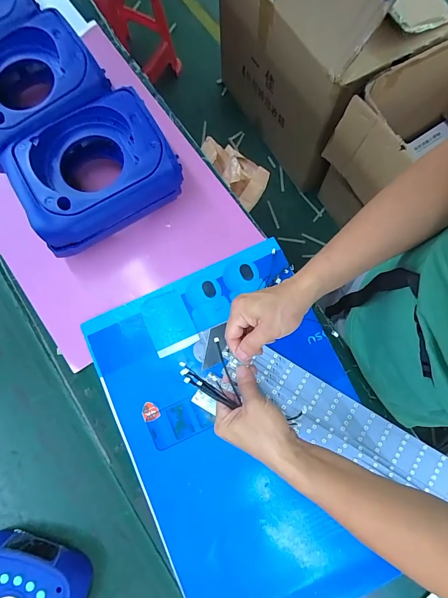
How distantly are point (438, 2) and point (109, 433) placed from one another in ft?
4.43

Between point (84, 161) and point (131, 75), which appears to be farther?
point (131, 75)

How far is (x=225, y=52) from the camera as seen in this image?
1.32 meters

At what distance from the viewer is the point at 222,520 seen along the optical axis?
0.43 m

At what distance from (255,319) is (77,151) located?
43.1cm

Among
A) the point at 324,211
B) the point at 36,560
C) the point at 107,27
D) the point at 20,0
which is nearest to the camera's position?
the point at 36,560

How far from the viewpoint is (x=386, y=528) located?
0.878ft

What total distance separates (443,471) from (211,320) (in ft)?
1.31

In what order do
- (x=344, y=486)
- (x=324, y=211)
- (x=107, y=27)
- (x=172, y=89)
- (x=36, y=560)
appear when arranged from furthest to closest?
(x=172, y=89) → (x=324, y=211) → (x=107, y=27) → (x=36, y=560) → (x=344, y=486)

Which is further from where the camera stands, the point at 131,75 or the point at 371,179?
the point at 371,179

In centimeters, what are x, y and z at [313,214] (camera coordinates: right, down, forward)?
(37.0, -33.2, 135.0)

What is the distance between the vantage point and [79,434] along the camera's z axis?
0.47 m

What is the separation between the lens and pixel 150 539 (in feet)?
1.40

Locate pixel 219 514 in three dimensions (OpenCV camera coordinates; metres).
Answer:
(-0.005, 0.310, 0.431)

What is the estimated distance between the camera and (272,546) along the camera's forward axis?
41.3 cm

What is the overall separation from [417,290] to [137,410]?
400 mm

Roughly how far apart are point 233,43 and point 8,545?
151.4cm

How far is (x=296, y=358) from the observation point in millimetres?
488

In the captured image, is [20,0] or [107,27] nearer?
[20,0]

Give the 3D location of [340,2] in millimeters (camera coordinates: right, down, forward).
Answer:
(282, -695, 835)

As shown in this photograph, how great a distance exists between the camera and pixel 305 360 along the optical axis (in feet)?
1.60

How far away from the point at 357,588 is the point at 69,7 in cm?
105.4

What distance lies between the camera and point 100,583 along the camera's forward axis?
411 mm
